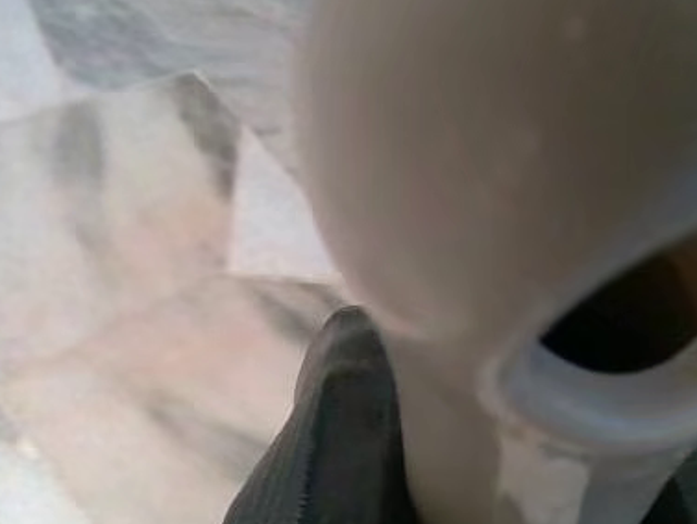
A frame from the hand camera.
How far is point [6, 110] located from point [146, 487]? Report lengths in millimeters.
511 millimeters
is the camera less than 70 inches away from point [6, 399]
yep
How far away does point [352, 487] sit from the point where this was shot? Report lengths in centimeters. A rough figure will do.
6 centimeters
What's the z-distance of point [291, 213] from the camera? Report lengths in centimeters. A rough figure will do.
105 centimeters
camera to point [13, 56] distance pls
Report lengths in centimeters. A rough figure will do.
105 centimeters
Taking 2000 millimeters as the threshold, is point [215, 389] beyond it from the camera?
nope
